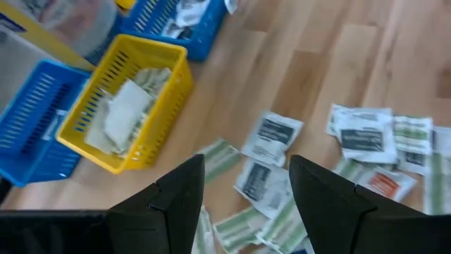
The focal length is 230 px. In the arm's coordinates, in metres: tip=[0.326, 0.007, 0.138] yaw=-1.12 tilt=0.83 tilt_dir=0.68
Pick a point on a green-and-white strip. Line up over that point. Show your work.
Green-and-white strip: pixel (223, 156)
Going straight down, the gripper lands at: (269, 204)
Error right in the image ≈ -0.048 m
Error up in the image ≈ 0.053 m
Image right, in the arm's axes = (cos(yaw), sin(yaw)) = (cos(-1.12), sin(-1.12)) = (0.436, -0.900)
Image up, in the arm's axes = (-sin(yaw), cos(yaw)) = (0.900, 0.436)
Move = error right × image right + error up × image up = -0.048 × (0.436, -0.900) + 0.053 × (0.900, 0.436) = (0.027, 0.066) m
Goal = tip + move = (0.326, 0.007) + (0.027, 0.066) = (0.353, 0.073) m
Length of the move = √(0.027² + 0.066²) = 0.071 m
Lined up to begin with (within 0.02 m)? 0.071 ≥ 0.02, so no
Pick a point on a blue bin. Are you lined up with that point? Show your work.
Blue bin: pixel (29, 123)
Going straight down, the gripper lands at: (269, 204)
Error right in the image ≈ -0.339 m
Error up in the image ≈ 0.120 m
Image right, in the arm's axes = (cos(yaw), sin(yaw)) = (cos(-1.12), sin(-1.12)) = (0.436, -0.900)
Image up, in the arm's axes = (-sin(yaw), cos(yaw)) = (0.900, 0.436)
Move = error right × image right + error up × image up = -0.339 × (0.436, -0.900) + 0.120 × (0.900, 0.436) = (-0.040, 0.357) m
Goal = tip + move = (0.326, 0.007) + (-0.040, 0.357) = (0.286, 0.364) m
Length of the move = √((-0.040)² + 0.357²) = 0.359 m
Lined up (within 0.02 m)? 0.359 ≥ 0.02, so no
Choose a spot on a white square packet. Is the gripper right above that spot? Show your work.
White square packet: pixel (275, 133)
Going straight down, the gripper lands at: (269, 204)
Error right in the image ≈ 0.012 m
Error up in the image ≈ 0.072 m
Image right, in the arm's axes = (cos(yaw), sin(yaw)) = (cos(-1.12), sin(-1.12)) = (0.436, -0.900)
Image up, in the arm's axes = (-sin(yaw), cos(yaw)) = (0.900, 0.436)
Move = error right × image right + error up × image up = 0.012 × (0.436, -0.900) + 0.072 × (0.900, 0.436) = (0.070, 0.021) m
Goal = tip + move = (0.326, 0.007) + (0.070, 0.021) = (0.396, 0.028) m
Length of the move = √(0.070² + 0.021²) = 0.073 m
Lined up (within 0.02 m)? 0.073 ≥ 0.02, so no
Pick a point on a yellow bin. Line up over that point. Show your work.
Yellow bin: pixel (135, 53)
Going straight down, the gripper lands at: (269, 204)
Error right in the image ≈ -0.162 m
Error up in the image ≈ 0.196 m
Image right, in the arm's axes = (cos(yaw), sin(yaw)) = (cos(-1.12), sin(-1.12)) = (0.436, -0.900)
Image up, in the arm's axes = (-sin(yaw), cos(yaw)) = (0.900, 0.436)
Move = error right × image right + error up × image up = -0.162 × (0.436, -0.900) + 0.196 × (0.900, 0.436) = (0.106, 0.231) m
Goal = tip + move = (0.326, 0.007) + (0.106, 0.231) = (0.432, 0.238) m
Length of the move = √(0.106² + 0.231²) = 0.254 m
Lined up to begin with (within 0.02 m)? 0.254 ≥ 0.02, so no
